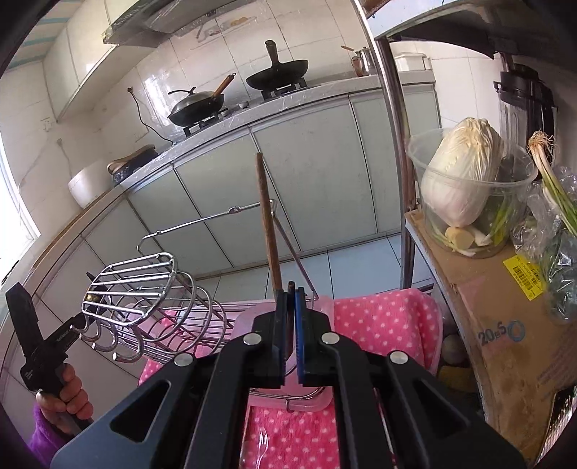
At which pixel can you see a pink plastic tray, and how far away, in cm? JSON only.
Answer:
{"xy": [307, 404], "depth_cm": 20.5}

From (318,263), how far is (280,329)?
105.9 cm

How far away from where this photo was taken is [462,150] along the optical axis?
237mm

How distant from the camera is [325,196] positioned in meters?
0.94

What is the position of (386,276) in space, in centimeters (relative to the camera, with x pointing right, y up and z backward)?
(43.5, -17.2, -92.8)

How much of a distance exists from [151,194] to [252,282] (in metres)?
0.71

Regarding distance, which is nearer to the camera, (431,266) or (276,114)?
(431,266)

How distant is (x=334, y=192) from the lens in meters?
0.93

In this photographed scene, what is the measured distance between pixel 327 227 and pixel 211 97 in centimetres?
85.7

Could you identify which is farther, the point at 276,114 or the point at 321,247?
the point at 321,247

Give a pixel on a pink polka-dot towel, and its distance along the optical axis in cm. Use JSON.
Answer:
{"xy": [382, 318], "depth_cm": 28.3}

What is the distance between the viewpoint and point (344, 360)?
6.7 cm

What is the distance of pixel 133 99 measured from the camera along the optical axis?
1.08 metres

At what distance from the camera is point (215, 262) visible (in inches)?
48.20

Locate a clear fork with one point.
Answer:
[262, 446]

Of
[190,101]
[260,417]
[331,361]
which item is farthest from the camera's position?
[190,101]

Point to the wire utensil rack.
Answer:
(144, 289)

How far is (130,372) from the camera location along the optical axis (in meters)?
0.68

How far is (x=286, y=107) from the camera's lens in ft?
2.33

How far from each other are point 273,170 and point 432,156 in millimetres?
663

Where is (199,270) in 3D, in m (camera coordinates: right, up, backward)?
(-0.550, -0.200, -1.278)
